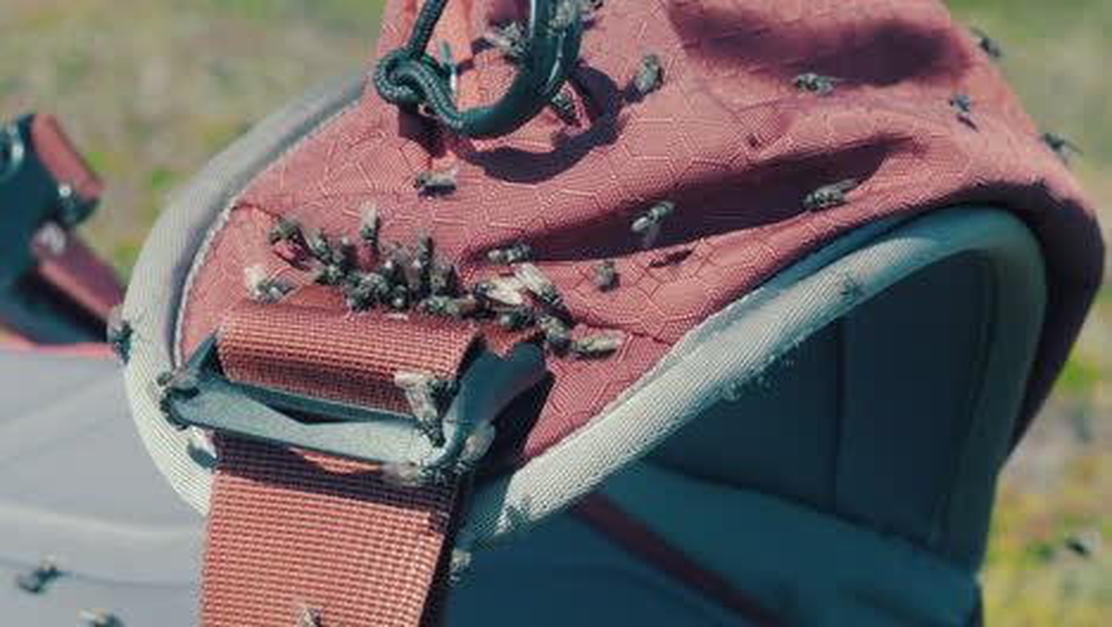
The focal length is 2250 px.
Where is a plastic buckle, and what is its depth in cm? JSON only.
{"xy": [350, 419], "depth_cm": 31.0}
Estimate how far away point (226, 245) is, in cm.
35.4
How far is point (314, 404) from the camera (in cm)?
31.1
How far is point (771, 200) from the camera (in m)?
0.33
